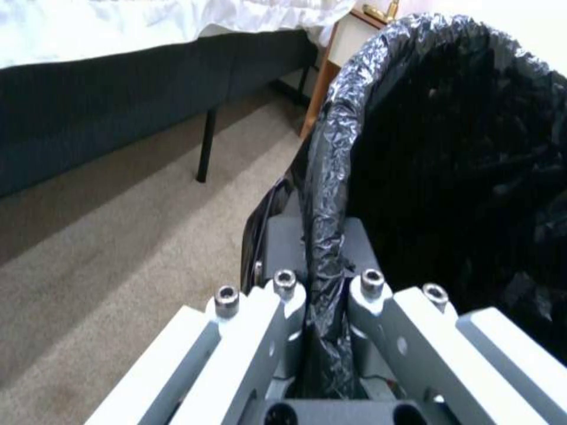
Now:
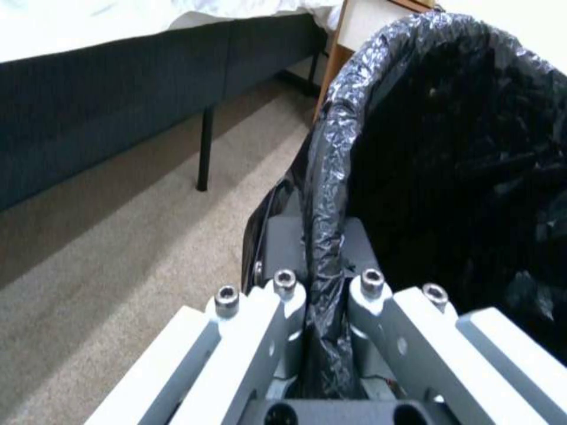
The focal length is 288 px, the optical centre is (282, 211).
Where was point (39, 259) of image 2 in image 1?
[58, 228]
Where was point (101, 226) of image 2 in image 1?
[111, 205]
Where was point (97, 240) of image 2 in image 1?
[108, 216]
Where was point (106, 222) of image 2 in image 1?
[115, 201]
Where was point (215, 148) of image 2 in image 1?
[214, 145]
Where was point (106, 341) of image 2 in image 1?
[119, 302]
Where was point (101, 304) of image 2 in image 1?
[115, 271]
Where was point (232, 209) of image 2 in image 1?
[228, 201]
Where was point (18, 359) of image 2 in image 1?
[46, 310]
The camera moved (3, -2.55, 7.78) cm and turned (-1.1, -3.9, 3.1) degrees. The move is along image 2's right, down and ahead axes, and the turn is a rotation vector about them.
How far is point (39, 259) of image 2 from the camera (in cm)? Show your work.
In image 1: (58, 228)
Lens distortion: small, but non-square pixels can throw off triangulation
Depth: about 48.1 cm
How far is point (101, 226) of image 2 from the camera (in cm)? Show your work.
In image 1: (111, 205)
Lens distortion: small
Corrected for the turn = (111, 205) rotated by (1.1, 3.9, -3.1) degrees = (136, 208)
Shift in x = 136 - 101 = 35 px
Pixels from centre = 136 - 282 = -146 px
Depth = (focal length * move right - pixels from centre * move ahead) / shift = (288 * 3 - (-146) * 7.78) / 35 = (864 - (-1135.88)) / 35 = 1999.88 / 35 = 57.1 cm
